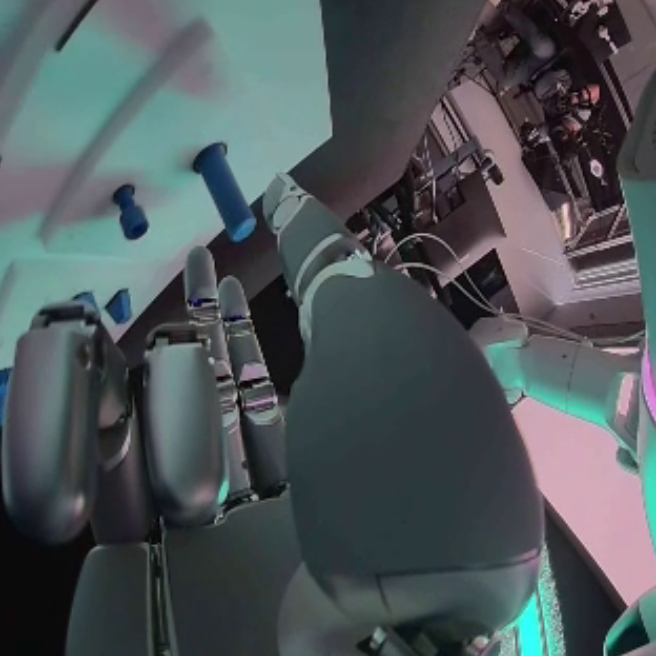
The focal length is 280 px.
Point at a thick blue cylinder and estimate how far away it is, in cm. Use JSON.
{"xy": [213, 167], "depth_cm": 13.5}
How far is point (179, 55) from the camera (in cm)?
8.1
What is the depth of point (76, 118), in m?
0.072
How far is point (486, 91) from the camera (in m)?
2.094
